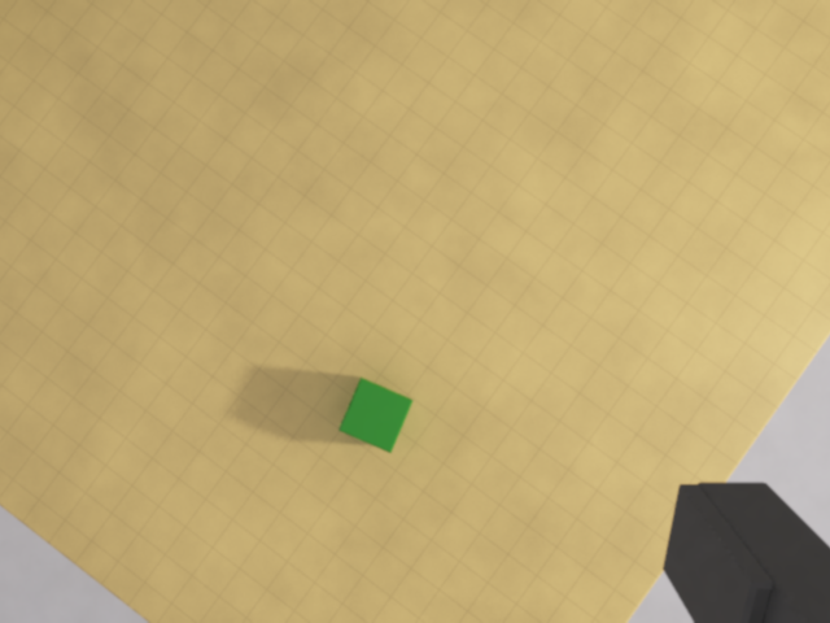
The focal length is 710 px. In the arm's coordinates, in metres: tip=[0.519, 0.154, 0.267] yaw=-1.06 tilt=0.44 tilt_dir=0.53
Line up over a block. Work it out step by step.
Block: pixel (375, 414)
Going straight down, the gripper lands at: (341, 398)
Error right in the picture: about 0.019 m
Error up in the picture: about -0.007 m
Picture right, in the arm's axes = (cos(yaw), sin(yaw)) = (cos(-1.06), sin(-1.06)) = (0.489, -0.872)
Picture up, in the arm's axes = (-sin(yaw), cos(yaw)) = (0.872, 0.489)
Move = error right * picture right + error up * picture up = 0.019 * (0.489, -0.872) + (-0.007) * (0.872, 0.489) = (0.003, -0.020) m
New position = tip + move = (0.519, 0.154) + (0.003, -0.020) = (0.522, 0.134) m
Length of the move = sqrt(0.003^2 + (-0.020)^2) = 0.02022 m
Lined up already (within 0.02 m)? 0.02022 >= 0.02, so no
